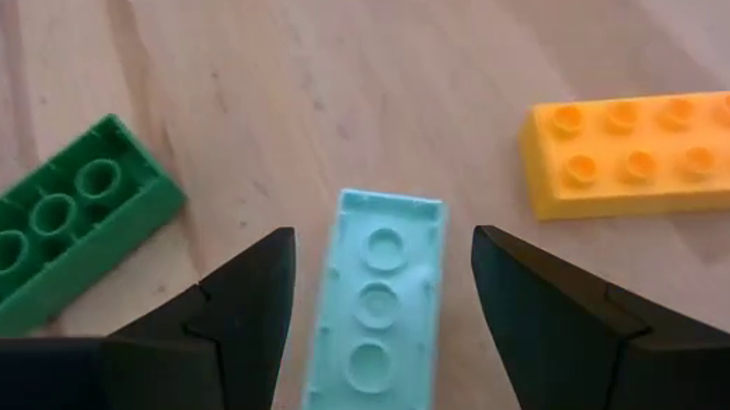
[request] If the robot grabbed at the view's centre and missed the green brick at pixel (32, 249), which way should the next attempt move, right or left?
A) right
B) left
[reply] B
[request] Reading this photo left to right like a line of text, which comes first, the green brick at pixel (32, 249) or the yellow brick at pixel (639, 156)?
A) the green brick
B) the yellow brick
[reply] A
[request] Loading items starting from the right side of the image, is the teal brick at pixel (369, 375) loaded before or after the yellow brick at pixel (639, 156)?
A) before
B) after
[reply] B
